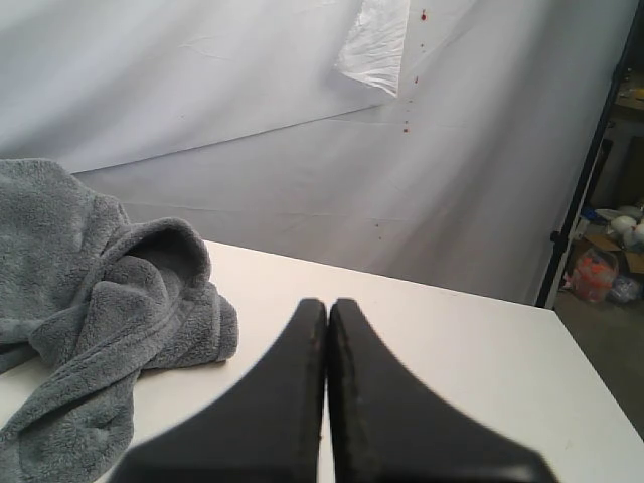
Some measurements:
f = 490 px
> Work out how far left or right the towel at (90, 291) is from the claw.
Left 8.0 inches
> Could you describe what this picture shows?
A crumpled grey cloth lies on the left of a white table, with a pale sheet hanging behind it, a dark gripper at the bottom edge and some clutter in the background on the right.
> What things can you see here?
A grey cloth, a white table, a pale hanging sheet, a dark pole, a dark gripper and some background clutter.
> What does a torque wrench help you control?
How tightly a bolt is turned.
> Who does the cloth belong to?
I can't tell from the photo.
